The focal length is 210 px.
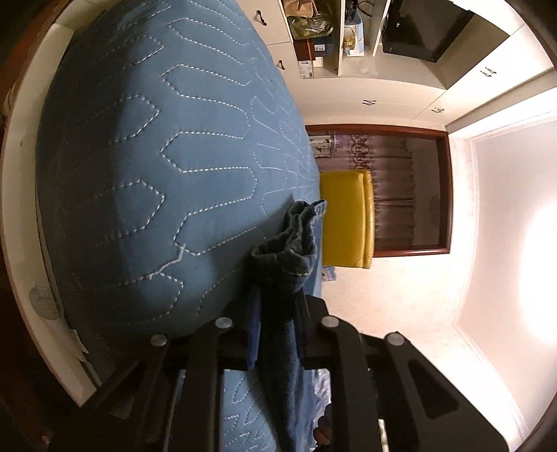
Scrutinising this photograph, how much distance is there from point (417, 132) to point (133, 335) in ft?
10.433

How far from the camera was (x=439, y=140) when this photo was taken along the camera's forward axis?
222.8 centimetres

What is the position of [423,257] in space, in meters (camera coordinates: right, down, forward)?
(1.867, 0.369, 2.293)

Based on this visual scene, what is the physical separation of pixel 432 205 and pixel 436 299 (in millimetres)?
1327

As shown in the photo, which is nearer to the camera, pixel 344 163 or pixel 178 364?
pixel 178 364

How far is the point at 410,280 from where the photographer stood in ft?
7.693

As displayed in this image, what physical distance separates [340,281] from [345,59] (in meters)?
2.421

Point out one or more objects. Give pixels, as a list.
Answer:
- bed (24, 264)

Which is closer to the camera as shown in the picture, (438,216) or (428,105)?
(428,105)

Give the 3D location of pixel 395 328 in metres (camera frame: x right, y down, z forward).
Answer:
(1.629, 1.379, 2.420)

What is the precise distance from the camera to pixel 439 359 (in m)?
2.238

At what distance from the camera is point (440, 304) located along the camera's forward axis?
2248 mm

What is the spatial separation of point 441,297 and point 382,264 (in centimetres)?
112.3

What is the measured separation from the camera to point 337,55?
1133 mm

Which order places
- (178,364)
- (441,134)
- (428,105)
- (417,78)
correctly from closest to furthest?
(178,364)
(417,78)
(428,105)
(441,134)

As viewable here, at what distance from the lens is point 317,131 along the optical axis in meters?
2.528

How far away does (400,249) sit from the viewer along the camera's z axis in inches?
95.23

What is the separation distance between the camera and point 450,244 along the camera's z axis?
2180mm
